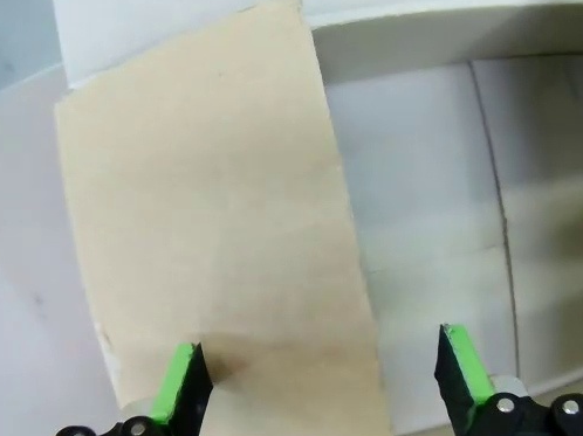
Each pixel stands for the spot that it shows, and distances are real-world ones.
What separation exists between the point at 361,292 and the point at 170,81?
10.2 centimetres

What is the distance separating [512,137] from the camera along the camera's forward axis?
0.865 ft

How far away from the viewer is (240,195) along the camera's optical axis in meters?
0.14

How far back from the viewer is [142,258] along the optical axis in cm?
16.0

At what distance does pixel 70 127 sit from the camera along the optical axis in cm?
16.9

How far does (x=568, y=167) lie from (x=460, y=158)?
0.09m

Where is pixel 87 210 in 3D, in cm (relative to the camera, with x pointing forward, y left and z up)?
(16.8, 8.8, 0.3)

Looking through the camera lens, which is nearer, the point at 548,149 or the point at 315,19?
the point at 315,19

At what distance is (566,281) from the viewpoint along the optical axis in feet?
0.87

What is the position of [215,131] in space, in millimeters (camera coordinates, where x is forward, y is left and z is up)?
(145, 26, 30)

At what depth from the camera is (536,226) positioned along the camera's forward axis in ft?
0.87

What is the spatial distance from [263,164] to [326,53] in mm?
103

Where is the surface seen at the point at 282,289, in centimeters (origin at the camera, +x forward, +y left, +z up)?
(14.2, 0.3, -2.4)

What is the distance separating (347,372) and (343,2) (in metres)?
0.15

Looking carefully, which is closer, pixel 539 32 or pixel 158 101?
pixel 158 101

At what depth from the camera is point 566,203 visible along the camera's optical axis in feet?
0.86

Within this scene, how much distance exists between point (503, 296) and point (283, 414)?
193mm

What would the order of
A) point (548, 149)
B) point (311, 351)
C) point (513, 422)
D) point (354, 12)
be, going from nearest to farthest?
point (513, 422), point (311, 351), point (354, 12), point (548, 149)

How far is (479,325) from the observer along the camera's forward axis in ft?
0.88

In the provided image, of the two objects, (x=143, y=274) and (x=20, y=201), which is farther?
(x=20, y=201)

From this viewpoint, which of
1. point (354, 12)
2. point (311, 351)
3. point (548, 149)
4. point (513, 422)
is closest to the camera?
point (513, 422)

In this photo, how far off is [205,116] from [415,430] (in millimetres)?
259

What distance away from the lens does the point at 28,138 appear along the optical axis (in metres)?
0.28
